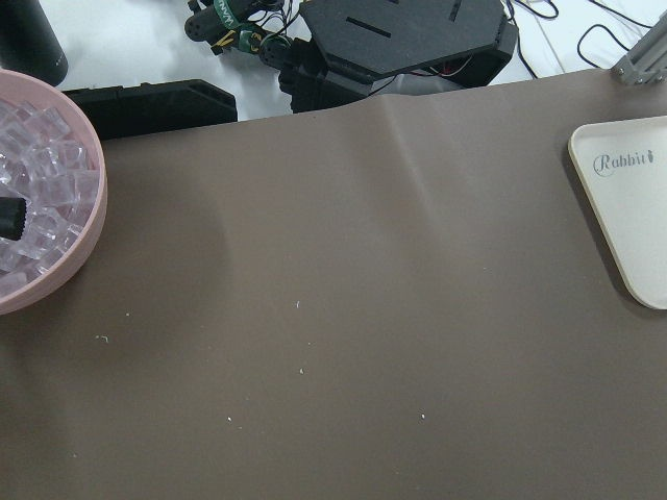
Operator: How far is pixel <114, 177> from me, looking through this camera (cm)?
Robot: 45.5 centimeters
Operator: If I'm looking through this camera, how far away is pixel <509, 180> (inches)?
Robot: 20.7 inches
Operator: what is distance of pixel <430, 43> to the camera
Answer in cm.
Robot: 55.2 centimeters
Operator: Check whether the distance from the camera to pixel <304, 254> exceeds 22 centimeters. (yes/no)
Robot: Yes
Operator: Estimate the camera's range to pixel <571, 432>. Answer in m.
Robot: 0.440 meters
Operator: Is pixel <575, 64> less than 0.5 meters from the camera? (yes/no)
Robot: No
